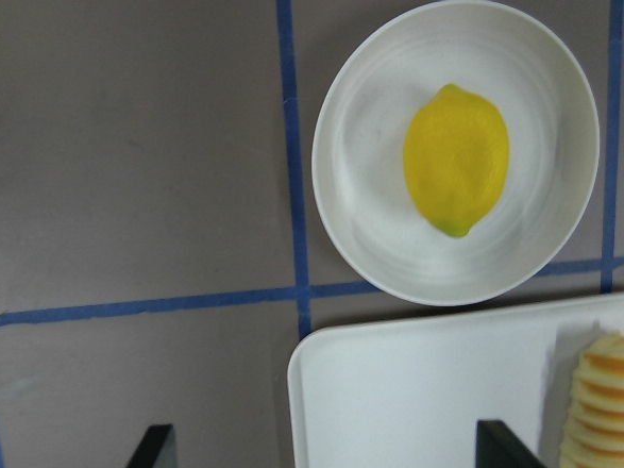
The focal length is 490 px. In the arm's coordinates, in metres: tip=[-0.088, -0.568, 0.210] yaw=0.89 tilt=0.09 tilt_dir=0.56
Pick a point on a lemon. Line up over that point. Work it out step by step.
Lemon: at (455, 156)
Going straight down, the gripper lands at: (279, 294)
Offset right in the picture ≈ 0.104 m
Offset up in the picture ≈ 0.094 m
Picture right, in the arm's axes = (cos(yaw), sin(yaw)) = (cos(0.89), sin(0.89)) = (0.629, 0.777)
Picture up, in the arm's axes = (-sin(yaw), cos(yaw)) = (-0.777, 0.629)
Move = offset right × picture right + offset up × picture up = 0.104 × (0.629, 0.777) + 0.094 × (-0.777, 0.629) = (-0.008, 0.140) m
Goal = tip + move = (-0.088, -0.568) + (-0.008, 0.140) = (-0.096, -0.428) m
Distance to move = √((-0.008)² + 0.140²) = 0.140 m
Lined up already (within 0.02 m)? 0.140 ≥ 0.02, so no
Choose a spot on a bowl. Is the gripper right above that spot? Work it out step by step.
Bowl: at (488, 48)
Going straight down, the gripper lands at: (279, 294)
Offset right in the picture ≈ 0.146 m
Offset up in the picture ≈ 0.169 m
Picture right, in the arm's axes = (cos(yaw), sin(yaw)) = (cos(0.89), sin(0.89)) = (0.629, 0.777)
Picture up, in the arm's axes = (-sin(yaw), cos(yaw)) = (-0.777, 0.629)
Move = offset right × picture right + offset up × picture up = 0.146 × (0.629, 0.777) + 0.169 × (-0.777, 0.629) = (-0.039, 0.220) m
Goal = tip + move = (-0.088, -0.568) + (-0.039, 0.220) = (-0.127, -0.348) m
Distance to move = √((-0.039)² + 0.220²) = 0.223 m
Lined up (within 0.02 m)? 0.223 ≥ 0.02, so no
